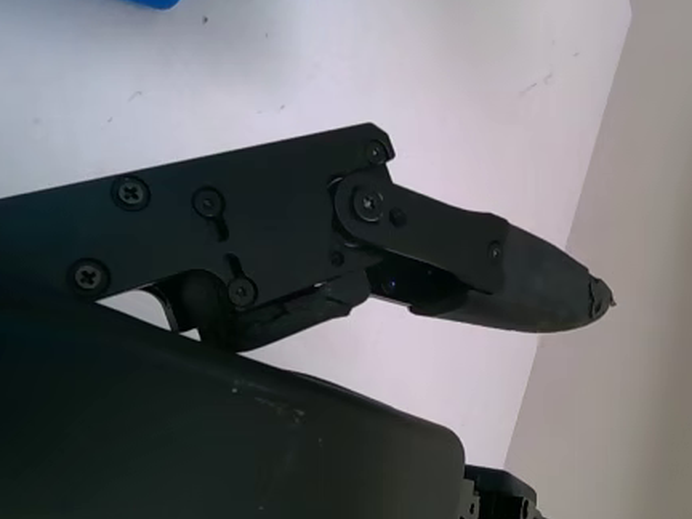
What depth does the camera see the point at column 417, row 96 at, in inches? 15.7
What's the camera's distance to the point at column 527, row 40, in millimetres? 537
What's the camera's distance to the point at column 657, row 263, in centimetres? 83.8
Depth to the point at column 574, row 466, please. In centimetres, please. 76.7
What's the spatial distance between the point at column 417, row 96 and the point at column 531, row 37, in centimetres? 20.6
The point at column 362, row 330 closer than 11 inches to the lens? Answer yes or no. No
